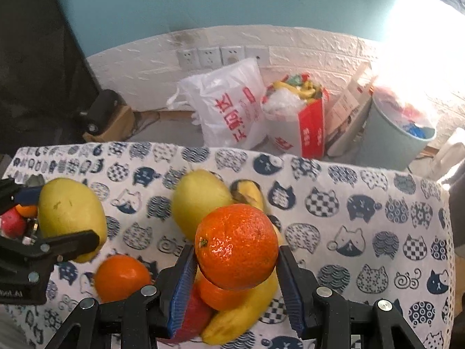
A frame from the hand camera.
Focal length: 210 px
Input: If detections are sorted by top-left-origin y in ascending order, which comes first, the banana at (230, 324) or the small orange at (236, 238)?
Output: the small orange
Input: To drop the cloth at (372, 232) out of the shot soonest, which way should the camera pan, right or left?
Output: left
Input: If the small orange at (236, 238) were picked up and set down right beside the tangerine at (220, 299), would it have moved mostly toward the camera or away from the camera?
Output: away from the camera
